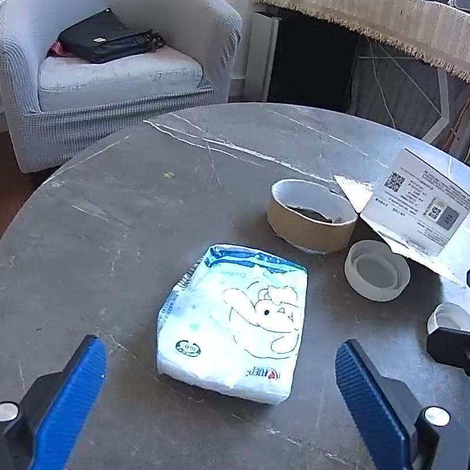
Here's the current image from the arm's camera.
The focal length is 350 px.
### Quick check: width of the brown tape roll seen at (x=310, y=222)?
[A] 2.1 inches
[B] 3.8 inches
A

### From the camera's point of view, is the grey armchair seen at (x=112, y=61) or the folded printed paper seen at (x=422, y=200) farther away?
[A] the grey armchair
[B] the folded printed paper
A

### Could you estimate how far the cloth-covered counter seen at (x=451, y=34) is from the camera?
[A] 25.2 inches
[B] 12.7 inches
A

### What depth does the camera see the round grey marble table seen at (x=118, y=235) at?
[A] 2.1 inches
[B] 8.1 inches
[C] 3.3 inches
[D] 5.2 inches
B

